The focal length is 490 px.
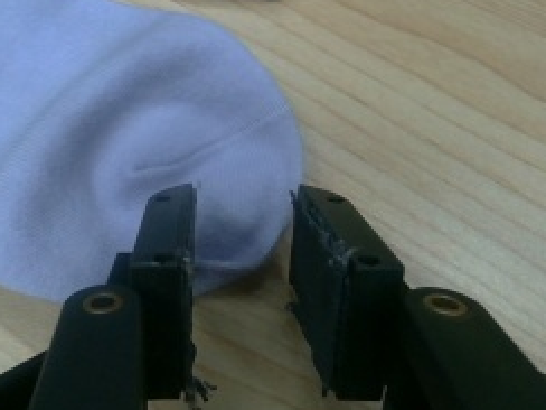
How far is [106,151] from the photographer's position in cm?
10.5

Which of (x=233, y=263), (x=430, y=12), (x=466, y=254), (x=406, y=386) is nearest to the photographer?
(x=406, y=386)

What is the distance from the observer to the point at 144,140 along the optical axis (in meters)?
0.107

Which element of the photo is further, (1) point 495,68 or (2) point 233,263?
(1) point 495,68

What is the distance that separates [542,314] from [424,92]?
0.062m

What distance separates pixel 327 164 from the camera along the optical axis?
0.423 ft

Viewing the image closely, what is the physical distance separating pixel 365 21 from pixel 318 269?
3.51 inches

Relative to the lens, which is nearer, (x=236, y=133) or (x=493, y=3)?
(x=236, y=133)

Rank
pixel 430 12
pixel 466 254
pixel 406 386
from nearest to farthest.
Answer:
pixel 406 386
pixel 466 254
pixel 430 12

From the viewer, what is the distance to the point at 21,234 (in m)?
0.109

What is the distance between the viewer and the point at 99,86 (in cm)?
12.0

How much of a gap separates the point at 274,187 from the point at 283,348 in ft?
0.123

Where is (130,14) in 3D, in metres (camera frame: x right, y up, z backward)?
(-0.041, 0.054, -0.134)

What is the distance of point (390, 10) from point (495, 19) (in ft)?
0.096

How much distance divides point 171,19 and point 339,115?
52 mm

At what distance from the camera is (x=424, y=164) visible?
5.19 inches

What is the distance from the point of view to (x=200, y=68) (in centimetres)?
11.0

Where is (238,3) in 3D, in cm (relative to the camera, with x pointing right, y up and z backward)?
(-1.0, 5.9, -14.3)

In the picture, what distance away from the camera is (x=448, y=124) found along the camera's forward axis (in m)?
0.136

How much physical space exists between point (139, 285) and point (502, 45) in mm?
125

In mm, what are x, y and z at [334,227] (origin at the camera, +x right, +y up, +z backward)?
(10, -4, -85)

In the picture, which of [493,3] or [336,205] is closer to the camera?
[336,205]

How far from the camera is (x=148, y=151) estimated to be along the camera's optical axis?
10.6 cm
